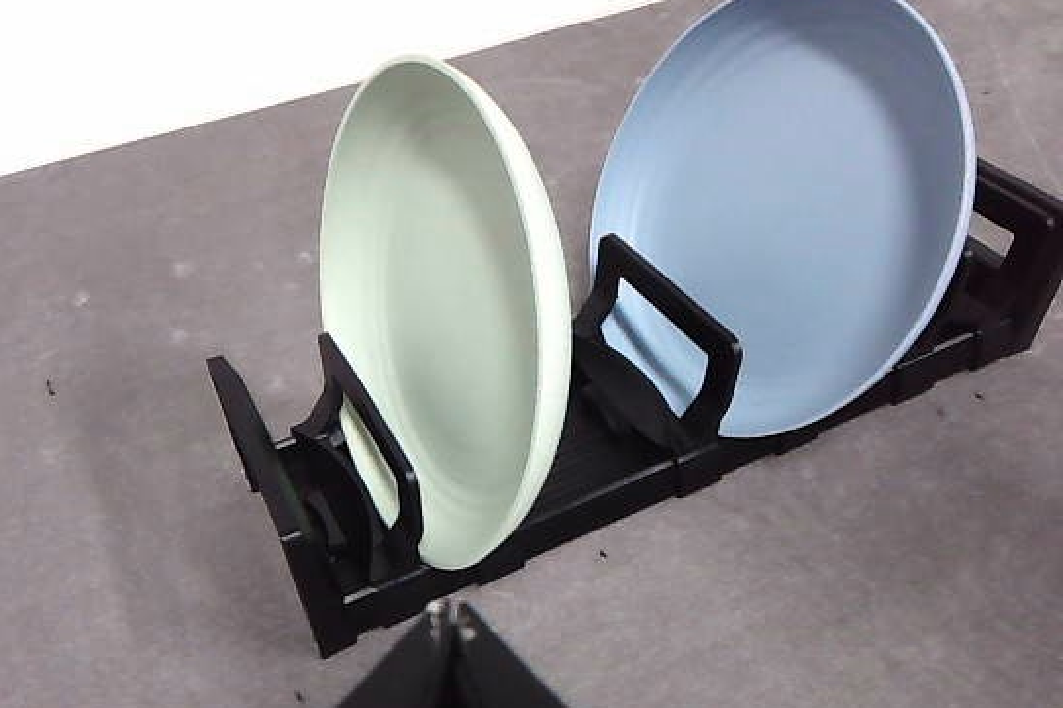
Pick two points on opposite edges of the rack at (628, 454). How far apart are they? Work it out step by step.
Real size ≈ 13.4 cm
Opposite edges: (610, 235), (713, 481)
Size in the image = √((713 - 610)² + (481 - 235)²) = 267 px
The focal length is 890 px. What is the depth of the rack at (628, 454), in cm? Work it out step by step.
Depth = focal length × real size / size in the image = 890 × 13.4 / 267 = 44.7 cm
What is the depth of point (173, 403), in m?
0.51
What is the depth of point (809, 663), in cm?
36.2
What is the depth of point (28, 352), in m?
0.55
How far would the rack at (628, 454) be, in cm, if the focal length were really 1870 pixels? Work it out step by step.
Depth = focal length × real size / size in the image = 1870 × 13.4 / 267 = 93.9 cm
